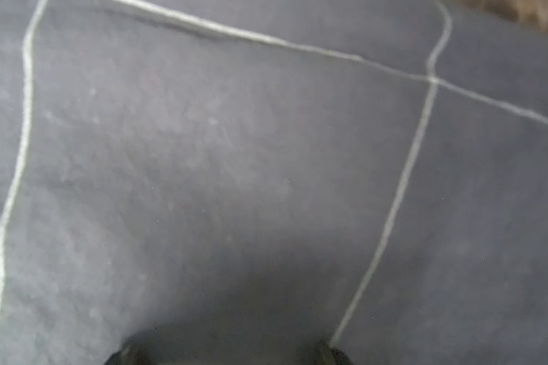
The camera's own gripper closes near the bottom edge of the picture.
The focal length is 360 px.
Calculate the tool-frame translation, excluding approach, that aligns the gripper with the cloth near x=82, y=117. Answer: 1.4 inches to the left, then 2.2 inches up
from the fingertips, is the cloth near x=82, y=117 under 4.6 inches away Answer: Yes
